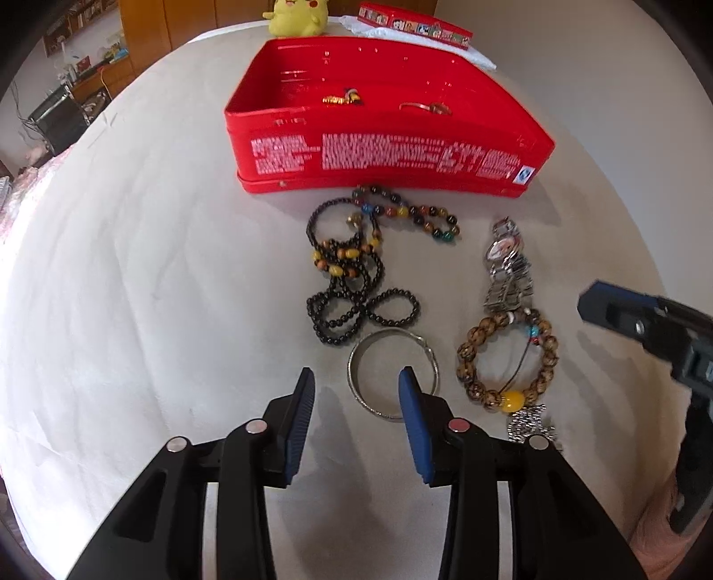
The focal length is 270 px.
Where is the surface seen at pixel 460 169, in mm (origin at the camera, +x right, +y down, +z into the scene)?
(78, -101, 178)

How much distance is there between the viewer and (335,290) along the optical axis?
15.4 centimetres

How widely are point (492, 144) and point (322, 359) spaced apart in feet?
0.601

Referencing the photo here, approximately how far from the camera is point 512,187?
19.6 cm

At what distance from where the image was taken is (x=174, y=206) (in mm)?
168

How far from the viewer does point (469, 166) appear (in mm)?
174

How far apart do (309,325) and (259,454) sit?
0.086 meters

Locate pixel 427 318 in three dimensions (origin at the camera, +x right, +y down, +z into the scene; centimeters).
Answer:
(4.1, 0.9, 15.6)

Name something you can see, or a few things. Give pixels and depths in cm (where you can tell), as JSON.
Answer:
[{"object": "brown bead bracelet", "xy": [508, 357]}, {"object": "yellow plush toy", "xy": [296, 17]}, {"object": "metal wristwatch", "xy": [508, 263], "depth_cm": 15.6}, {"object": "silver chain", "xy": [532, 428]}, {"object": "red tin", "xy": [383, 156], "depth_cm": 16.2}, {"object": "silver bangle", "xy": [392, 374]}]

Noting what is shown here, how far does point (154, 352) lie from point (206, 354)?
38 millimetres

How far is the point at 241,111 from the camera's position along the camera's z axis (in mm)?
147

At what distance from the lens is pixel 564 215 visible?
21.7 cm

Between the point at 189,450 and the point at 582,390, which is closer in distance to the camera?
the point at 189,450

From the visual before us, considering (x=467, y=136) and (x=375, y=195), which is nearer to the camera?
(x=467, y=136)

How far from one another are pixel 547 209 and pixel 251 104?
0.948 ft

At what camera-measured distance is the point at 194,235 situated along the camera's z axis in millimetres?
160

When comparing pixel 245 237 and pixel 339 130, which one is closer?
pixel 339 130

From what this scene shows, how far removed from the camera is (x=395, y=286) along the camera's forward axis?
0.533 ft
